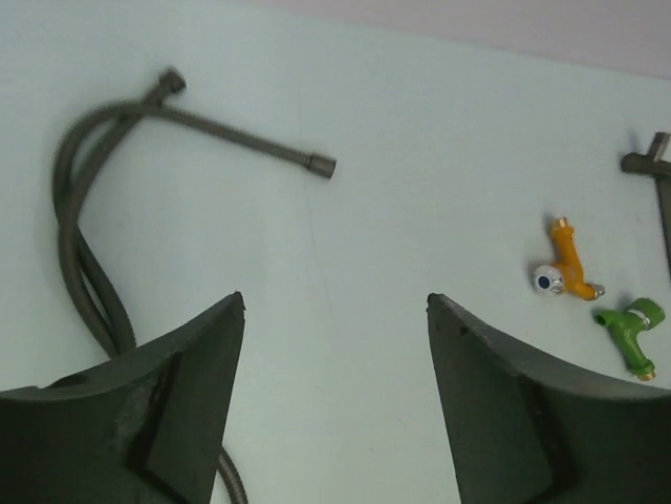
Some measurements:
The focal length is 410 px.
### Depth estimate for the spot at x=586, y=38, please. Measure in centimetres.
54.0 cm

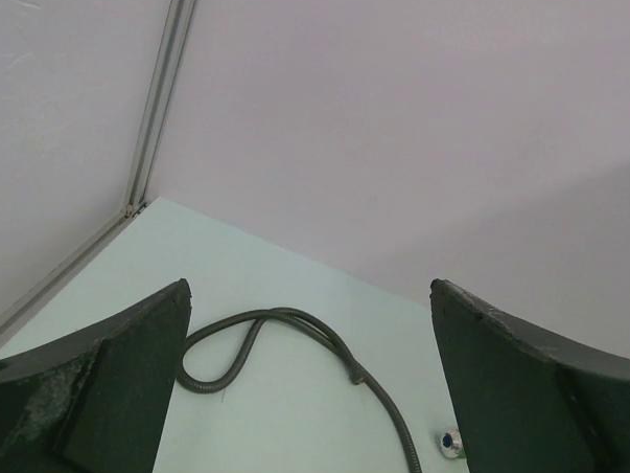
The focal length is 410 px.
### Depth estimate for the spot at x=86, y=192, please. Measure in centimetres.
60.7 cm

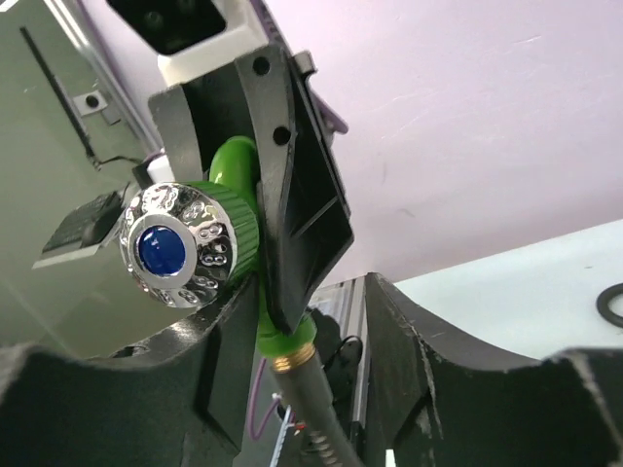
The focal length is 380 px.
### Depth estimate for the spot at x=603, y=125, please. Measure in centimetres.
62.3 cm

